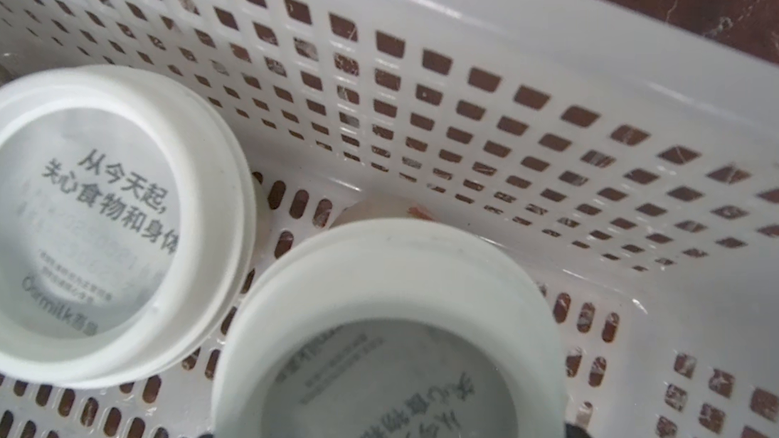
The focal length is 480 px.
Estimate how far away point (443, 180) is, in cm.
15.6
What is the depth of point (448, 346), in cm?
8.6
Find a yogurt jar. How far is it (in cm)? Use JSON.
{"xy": [389, 398], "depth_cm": 8.8}
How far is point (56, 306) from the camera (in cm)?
10.8
